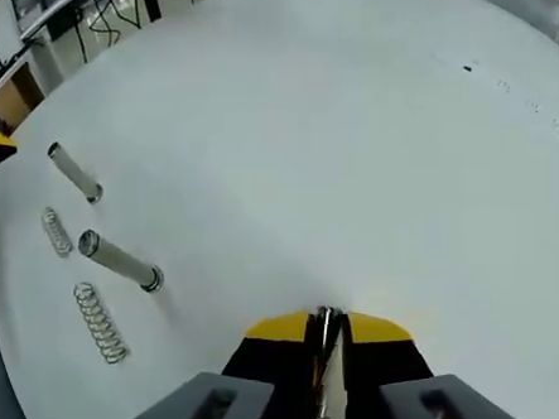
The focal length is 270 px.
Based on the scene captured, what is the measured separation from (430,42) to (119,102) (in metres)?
0.392

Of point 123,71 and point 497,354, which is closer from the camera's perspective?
point 497,354

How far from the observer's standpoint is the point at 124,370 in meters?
0.119

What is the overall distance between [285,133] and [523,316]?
0.208 meters

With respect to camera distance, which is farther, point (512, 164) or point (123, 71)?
point (123, 71)

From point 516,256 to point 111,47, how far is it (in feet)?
2.057

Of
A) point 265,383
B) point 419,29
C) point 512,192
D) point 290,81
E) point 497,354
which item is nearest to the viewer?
point 265,383

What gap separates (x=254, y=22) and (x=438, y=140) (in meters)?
0.298

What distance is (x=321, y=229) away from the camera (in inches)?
5.92

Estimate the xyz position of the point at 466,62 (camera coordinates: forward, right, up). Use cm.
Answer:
(23.5, 22.6, 18.5)

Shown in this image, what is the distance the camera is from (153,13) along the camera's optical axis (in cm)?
54.3

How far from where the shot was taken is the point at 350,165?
17.0 cm

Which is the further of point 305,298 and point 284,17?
point 284,17

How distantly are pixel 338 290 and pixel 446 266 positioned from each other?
0.065 m

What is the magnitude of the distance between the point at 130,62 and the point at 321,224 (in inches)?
14.09

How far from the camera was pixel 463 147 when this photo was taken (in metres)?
0.170

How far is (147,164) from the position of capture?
191 millimetres

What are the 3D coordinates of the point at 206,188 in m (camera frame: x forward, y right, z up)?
(0.173, -0.049, 0.013)

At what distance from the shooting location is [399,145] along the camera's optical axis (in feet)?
0.574

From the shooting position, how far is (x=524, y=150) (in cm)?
16.3

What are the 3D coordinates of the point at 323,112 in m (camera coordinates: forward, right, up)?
(0.197, 0.033, 0.075)

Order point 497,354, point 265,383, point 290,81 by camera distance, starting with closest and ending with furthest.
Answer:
point 265,383, point 497,354, point 290,81

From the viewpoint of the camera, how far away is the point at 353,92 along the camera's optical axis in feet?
0.682
